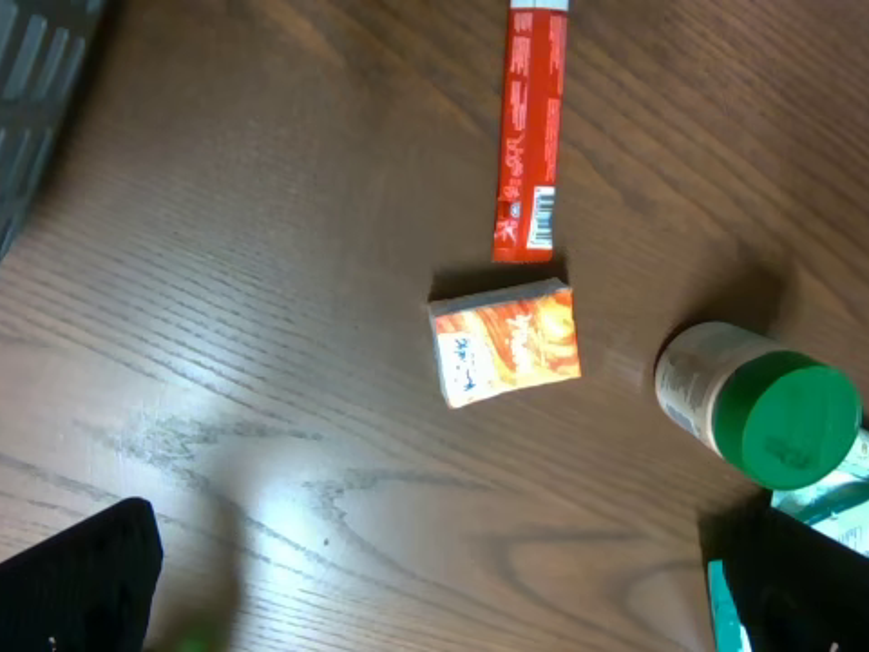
Query: To drag the green lid away from the centre of the photo, which way should it be pulled, right or left?
Result: Right.
Query: To set a sponge in the opposite half of the image from the green lid, should the robot put it in the right or left half?
Result: Left.
